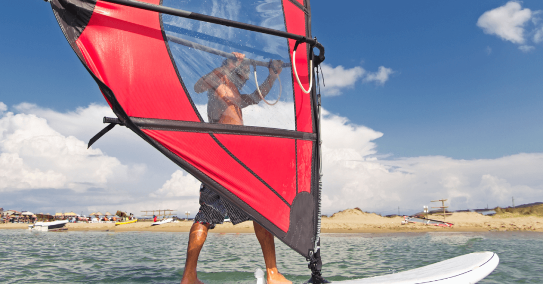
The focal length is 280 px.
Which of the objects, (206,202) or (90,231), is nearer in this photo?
(206,202)

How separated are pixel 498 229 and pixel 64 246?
23519 millimetres

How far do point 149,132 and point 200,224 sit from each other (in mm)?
1003

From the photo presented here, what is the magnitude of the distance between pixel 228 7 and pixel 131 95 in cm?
100

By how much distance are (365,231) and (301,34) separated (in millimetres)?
19675

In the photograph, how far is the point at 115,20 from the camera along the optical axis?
1613 millimetres

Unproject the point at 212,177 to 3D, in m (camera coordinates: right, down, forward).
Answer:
(-0.37, 0.23, 1.79)

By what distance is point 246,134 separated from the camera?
2051mm

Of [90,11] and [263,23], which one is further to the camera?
[263,23]

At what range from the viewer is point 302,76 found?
2447 mm

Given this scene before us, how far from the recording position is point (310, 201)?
239 cm

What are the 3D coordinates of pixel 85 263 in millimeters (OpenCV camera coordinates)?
(-3245, 2125, 4883)

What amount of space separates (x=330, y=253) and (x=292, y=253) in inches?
39.6

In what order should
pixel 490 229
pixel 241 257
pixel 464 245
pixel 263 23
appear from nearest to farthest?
pixel 263 23
pixel 241 257
pixel 464 245
pixel 490 229

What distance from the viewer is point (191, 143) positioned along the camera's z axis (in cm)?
176

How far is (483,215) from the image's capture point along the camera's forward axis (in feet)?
76.0

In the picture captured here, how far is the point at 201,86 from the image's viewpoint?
193 centimetres

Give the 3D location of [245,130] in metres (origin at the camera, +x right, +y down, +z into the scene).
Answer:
(-0.19, -0.08, 2.04)

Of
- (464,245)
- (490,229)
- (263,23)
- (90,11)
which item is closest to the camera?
(90,11)

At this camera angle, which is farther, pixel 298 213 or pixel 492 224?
pixel 492 224

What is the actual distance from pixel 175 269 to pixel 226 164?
3.02 meters

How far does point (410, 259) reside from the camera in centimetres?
559

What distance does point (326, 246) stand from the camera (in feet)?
30.1
